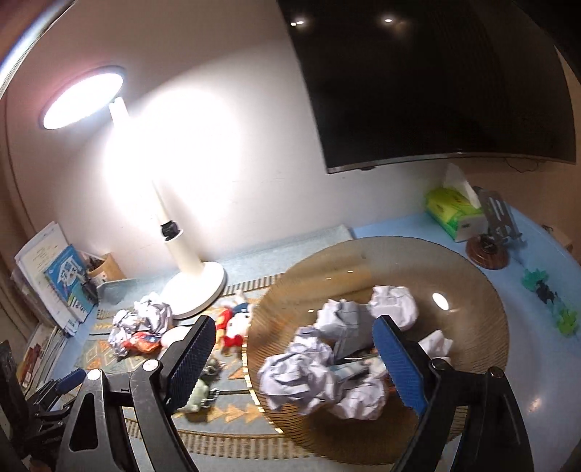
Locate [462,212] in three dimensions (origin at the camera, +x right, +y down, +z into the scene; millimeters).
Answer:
(303, -80, 312)

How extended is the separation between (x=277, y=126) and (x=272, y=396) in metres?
0.393

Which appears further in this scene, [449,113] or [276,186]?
[276,186]

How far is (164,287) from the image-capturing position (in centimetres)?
46.9

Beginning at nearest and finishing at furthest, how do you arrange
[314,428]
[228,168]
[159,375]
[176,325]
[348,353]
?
[159,375], [314,428], [348,353], [176,325], [228,168]

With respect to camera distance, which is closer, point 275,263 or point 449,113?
point 449,113

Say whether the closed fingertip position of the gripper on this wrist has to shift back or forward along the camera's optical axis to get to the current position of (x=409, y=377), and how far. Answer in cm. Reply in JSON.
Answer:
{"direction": "back", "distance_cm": 6.3}

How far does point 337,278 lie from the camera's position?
300 millimetres

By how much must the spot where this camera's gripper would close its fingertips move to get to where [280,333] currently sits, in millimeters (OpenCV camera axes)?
(-15, 52, 122)

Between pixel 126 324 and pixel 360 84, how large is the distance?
22.55 inches

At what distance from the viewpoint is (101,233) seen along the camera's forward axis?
442mm

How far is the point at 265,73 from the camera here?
0.939 ft

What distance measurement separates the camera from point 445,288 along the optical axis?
223 millimetres

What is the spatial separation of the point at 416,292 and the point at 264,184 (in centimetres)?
32.2

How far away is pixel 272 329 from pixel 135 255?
0.464m

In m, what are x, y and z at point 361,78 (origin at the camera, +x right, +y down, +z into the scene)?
(0.091, -0.239, 0.217)

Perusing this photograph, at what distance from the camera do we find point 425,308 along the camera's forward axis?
23.5cm

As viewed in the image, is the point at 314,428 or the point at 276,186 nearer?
the point at 314,428

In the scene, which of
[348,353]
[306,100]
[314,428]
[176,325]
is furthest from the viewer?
[176,325]

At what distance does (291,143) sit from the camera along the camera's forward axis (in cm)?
36.8

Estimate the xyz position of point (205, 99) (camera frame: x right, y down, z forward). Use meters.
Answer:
(-0.157, -0.284, 0.305)

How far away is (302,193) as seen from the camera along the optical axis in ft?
1.386

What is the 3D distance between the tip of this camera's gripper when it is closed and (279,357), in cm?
7.5

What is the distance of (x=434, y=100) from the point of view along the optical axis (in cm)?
22.2

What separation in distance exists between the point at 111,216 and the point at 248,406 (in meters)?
0.534

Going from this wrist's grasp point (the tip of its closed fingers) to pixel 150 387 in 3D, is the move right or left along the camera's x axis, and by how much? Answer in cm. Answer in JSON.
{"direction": "left", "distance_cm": 4.7}

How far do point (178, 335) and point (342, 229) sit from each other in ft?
1.179
